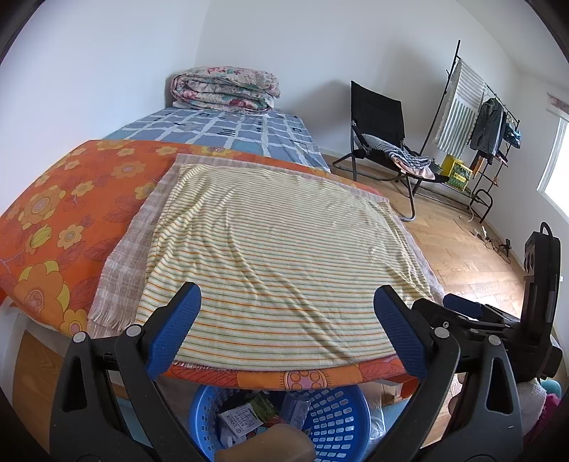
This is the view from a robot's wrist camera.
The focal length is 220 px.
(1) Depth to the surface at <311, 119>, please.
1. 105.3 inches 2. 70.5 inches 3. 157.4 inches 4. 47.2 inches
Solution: 2
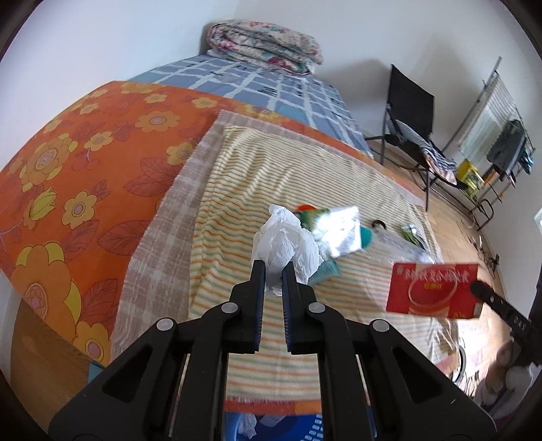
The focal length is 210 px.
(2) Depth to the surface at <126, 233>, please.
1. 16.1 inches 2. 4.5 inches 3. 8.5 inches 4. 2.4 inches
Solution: 3
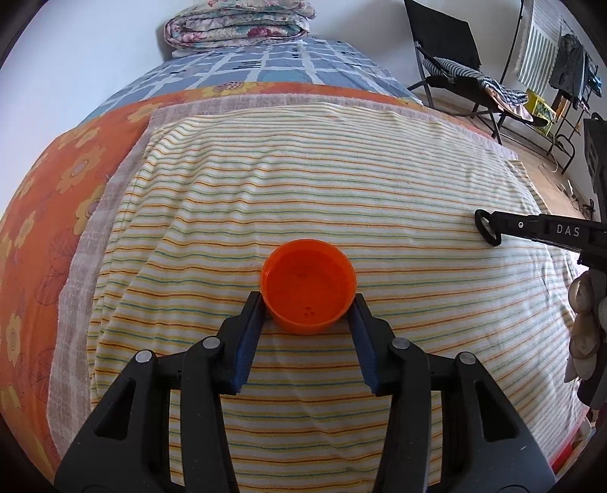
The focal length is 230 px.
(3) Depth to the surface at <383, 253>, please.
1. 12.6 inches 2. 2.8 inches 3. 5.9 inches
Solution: 3
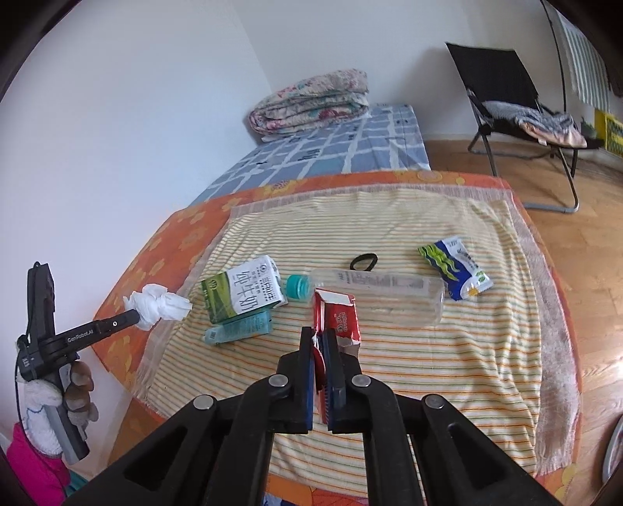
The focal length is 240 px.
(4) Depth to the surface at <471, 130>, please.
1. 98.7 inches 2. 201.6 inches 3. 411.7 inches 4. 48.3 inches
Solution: 4
